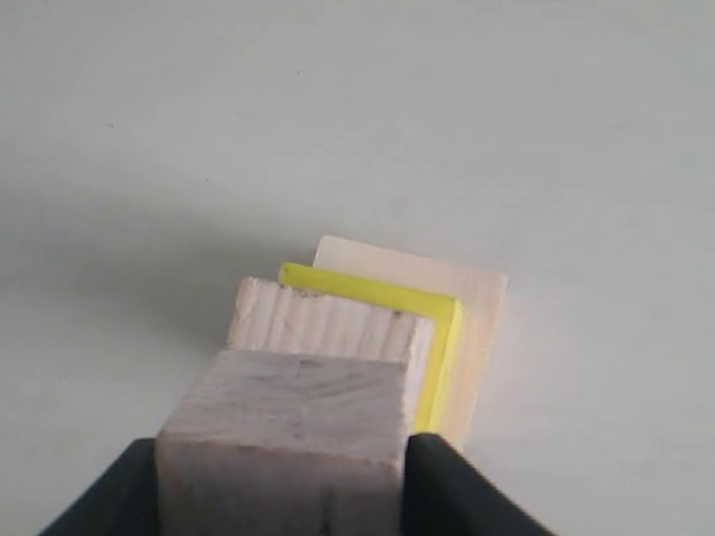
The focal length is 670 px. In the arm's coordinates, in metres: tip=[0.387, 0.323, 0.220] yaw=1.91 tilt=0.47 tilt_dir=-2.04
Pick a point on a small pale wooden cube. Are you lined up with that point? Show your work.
Small pale wooden cube: at (282, 449)
Where the gripper would land: (286, 489)
Gap right in the image ~ 0.006 m
Gap up in the image ~ 0.012 m
Image right, in the arm's axes = (cos(yaw), sin(yaw)) = (cos(1.91), sin(1.91)) = (-0.333, 0.943)
Image up, in the arm's axes = (-sin(yaw), cos(yaw)) = (-0.943, -0.333)
Move = gap right * image right + gap up * image up = 0.006 * (-0.333, 0.943) + 0.012 * (-0.943, -0.333) = (-0.013, 0.002) m
Goal = tip + move = (0.387, 0.323) + (-0.013, 0.002) = (0.374, 0.325) m
Distance to move = sqrt((-0.013)**2 + 0.002**2) = 0.013 m
Lined up (within 0.02 m)? 0.013 < 0.02, so yes
